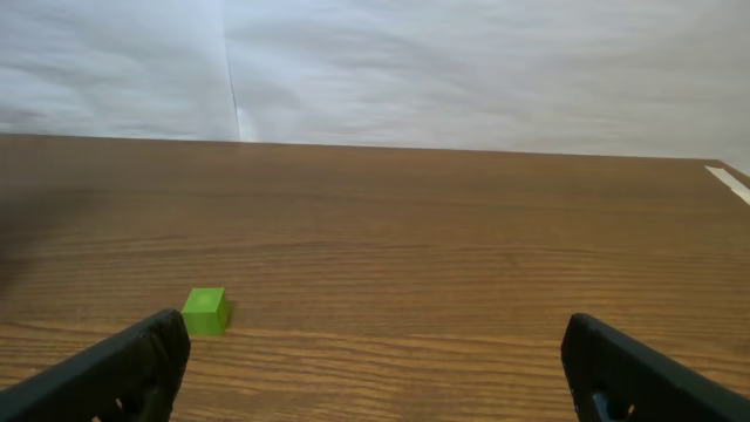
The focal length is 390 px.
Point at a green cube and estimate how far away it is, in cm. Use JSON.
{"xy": [206, 311], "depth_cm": 29.6}
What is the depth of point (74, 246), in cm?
39.6
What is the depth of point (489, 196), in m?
0.506
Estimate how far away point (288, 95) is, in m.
0.599
